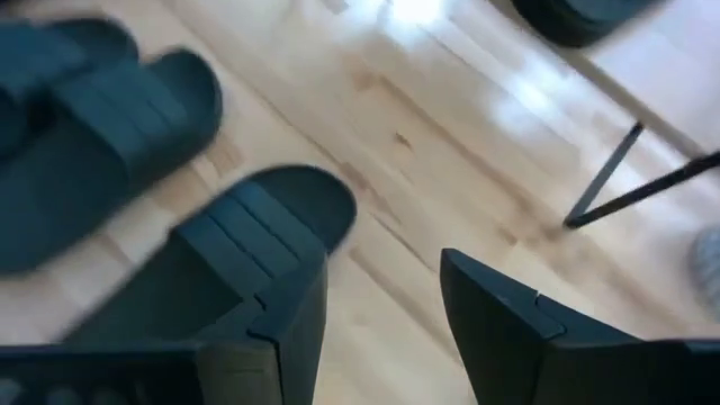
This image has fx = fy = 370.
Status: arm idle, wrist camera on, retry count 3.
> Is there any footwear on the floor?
Yes, there are dark slide sandals on the floor.
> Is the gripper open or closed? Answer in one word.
Open
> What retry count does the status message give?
3 retries
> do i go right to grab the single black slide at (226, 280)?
No.
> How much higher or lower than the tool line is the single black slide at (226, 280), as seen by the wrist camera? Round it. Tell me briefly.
Around 9 cm down, I think.
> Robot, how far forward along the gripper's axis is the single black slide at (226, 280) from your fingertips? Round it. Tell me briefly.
13 cm in the pointing direction.
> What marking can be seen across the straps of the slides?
The straps have straight grooves running across them.
